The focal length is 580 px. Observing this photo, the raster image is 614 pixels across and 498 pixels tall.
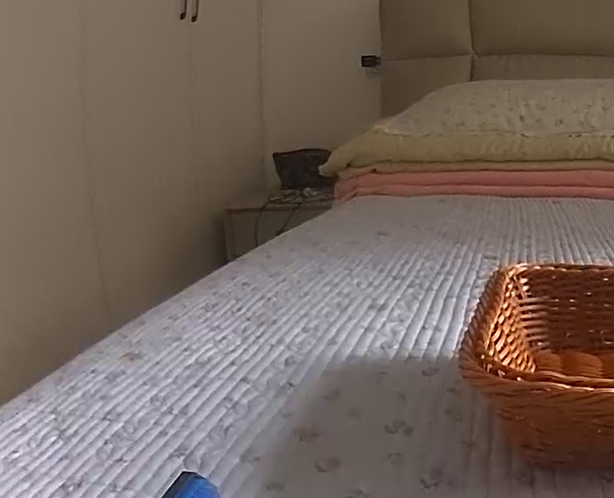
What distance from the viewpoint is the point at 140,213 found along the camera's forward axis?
1.568 metres

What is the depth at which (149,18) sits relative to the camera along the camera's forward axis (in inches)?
60.45

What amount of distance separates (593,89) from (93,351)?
3.819 feet

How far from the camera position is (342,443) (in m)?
0.304

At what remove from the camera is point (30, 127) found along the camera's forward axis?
1.184 metres

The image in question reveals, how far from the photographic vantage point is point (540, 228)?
814 millimetres

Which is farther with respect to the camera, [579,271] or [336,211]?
[336,211]

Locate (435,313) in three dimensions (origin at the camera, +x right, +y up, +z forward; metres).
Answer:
(0.109, -0.055, 0.487)

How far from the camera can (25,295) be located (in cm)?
118.2

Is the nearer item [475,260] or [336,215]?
[475,260]

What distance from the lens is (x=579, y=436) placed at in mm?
229

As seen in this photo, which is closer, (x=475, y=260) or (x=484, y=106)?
(x=475, y=260)

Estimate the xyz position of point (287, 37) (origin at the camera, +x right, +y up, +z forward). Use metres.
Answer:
(-0.104, 0.781, 2.073)

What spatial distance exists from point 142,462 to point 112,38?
4.457 ft

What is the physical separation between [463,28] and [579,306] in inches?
59.67

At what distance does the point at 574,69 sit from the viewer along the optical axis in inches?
60.19

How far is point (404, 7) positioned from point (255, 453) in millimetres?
1702

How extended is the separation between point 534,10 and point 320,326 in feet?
4.912

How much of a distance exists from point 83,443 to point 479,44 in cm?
165.4

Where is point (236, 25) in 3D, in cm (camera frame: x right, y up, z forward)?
(-28.2, 78.6, 195.4)

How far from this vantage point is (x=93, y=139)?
1378 mm

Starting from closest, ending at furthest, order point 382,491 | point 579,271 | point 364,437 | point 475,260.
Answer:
point 382,491 → point 364,437 → point 579,271 → point 475,260

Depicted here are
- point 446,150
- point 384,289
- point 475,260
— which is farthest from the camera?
point 446,150
